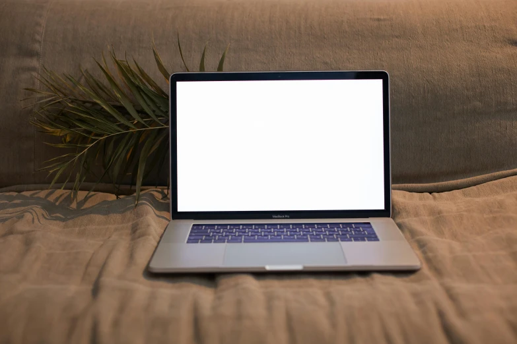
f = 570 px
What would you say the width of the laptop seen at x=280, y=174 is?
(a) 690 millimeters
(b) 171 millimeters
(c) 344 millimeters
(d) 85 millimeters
(c) 344 millimeters
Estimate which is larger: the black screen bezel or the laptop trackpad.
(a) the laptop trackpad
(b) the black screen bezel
(b) the black screen bezel
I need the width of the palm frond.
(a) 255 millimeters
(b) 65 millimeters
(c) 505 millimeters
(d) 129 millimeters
(a) 255 millimeters
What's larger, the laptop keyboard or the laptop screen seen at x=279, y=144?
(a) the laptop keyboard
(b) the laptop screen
(b) the laptop screen
